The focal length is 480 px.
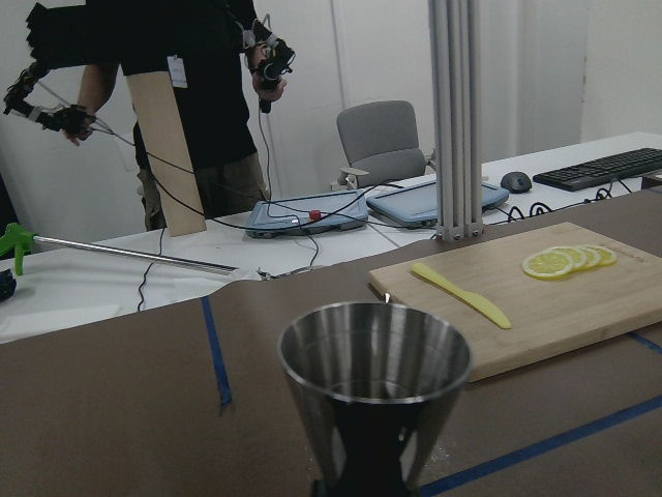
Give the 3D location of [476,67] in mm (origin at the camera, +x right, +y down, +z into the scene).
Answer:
(196, -248, 651)

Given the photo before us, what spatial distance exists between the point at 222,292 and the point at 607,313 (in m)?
0.467

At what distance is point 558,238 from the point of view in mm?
673

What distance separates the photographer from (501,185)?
1318 millimetres

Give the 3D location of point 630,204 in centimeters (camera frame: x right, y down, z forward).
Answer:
(50.3, -7.9, 80.8)

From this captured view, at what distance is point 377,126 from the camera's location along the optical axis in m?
2.378

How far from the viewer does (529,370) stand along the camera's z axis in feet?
1.474

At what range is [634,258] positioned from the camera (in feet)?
1.958

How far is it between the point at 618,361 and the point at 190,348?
43.9cm

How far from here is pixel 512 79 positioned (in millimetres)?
2563

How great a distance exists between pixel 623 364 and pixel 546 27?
2.494 metres

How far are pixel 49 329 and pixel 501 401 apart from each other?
0.750 m

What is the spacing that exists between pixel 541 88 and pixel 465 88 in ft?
7.230

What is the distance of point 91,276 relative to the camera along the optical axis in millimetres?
1043

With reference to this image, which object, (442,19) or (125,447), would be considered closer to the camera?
(125,447)

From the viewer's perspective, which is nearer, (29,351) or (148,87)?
(29,351)

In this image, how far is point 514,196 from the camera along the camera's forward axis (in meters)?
1.236

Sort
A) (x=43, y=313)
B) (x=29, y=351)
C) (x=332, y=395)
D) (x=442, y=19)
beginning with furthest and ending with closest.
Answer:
1. (x=43, y=313)
2. (x=442, y=19)
3. (x=29, y=351)
4. (x=332, y=395)

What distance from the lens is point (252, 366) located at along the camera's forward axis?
50.5 centimetres

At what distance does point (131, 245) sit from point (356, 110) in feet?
4.699

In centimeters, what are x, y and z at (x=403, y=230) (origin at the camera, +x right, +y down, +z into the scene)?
(16.5, -4.8, 109.9)

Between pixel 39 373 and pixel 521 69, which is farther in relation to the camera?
pixel 521 69

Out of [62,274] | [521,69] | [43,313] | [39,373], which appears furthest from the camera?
[521,69]
